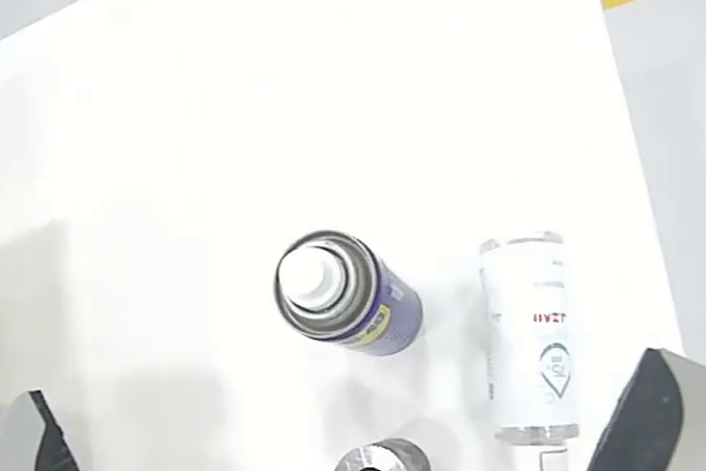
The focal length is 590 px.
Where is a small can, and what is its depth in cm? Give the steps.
Location: (334, 286)
Edge pixels: (309, 336), (382, 261)
Span in the image = sqrt((382 - 309)^2 + (336 - 261)^2) = 105 px
Physical span ≈ 4.1 cm
Distance = focal length * physical span / span in the image = 590 * 4.1 / 105 = 23.0 cm
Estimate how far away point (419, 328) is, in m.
0.309
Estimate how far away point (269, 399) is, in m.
0.333
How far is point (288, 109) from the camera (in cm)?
34.6
